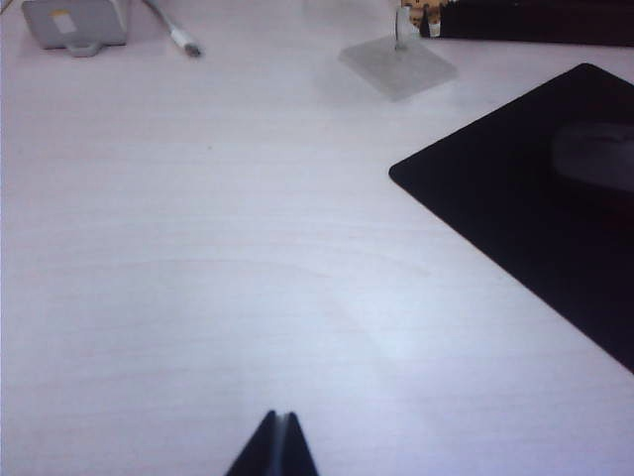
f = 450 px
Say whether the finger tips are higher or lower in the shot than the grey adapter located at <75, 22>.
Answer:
The finger tips are lower in the shot.
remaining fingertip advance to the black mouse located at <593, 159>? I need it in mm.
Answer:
Around 163 mm to go.
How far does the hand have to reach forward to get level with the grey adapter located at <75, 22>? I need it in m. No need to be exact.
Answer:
0.26 m along the approach axis.
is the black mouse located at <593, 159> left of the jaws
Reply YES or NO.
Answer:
NO
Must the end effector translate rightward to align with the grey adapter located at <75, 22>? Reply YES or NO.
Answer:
NO
